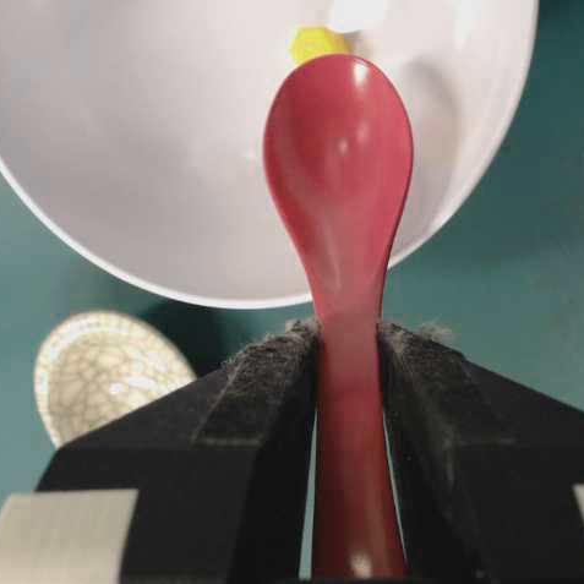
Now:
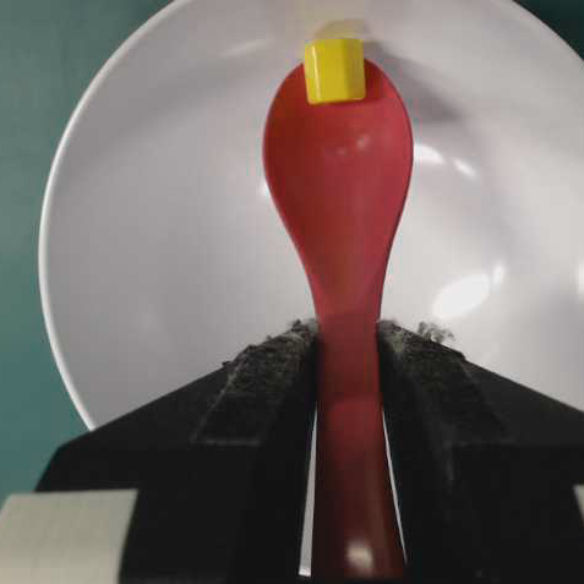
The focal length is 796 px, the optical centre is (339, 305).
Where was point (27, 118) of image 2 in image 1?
out of view
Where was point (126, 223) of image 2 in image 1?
out of view
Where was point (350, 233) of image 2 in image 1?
moved
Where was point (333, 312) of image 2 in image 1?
moved
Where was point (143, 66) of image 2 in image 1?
out of view
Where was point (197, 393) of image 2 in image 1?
on the gripper
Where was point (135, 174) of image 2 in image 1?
out of view
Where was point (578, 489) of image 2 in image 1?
on the gripper
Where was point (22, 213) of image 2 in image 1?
out of view
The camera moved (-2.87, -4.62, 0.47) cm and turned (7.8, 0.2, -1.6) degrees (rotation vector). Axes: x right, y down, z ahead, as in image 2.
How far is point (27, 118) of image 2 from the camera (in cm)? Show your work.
In image 1: out of view, so can't triangulate
Depth by eye ≈ 25.2 cm
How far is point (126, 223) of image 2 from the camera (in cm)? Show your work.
In image 1: out of view, so can't triangulate
Depth by eye ≈ 21.0 cm
